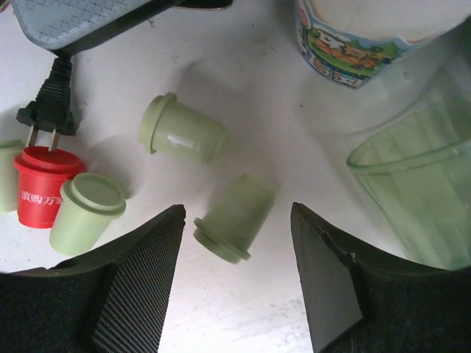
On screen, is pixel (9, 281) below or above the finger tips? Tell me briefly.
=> In the picture, pixel (9, 281) is below the finger tips.
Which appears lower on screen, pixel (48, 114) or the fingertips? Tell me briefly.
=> In the photo, the fingertips appear lower than pixel (48, 114).
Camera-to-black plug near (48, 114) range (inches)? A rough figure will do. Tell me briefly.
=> The depth is 7 inches.
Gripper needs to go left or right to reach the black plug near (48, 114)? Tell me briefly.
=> From what I can see, left.
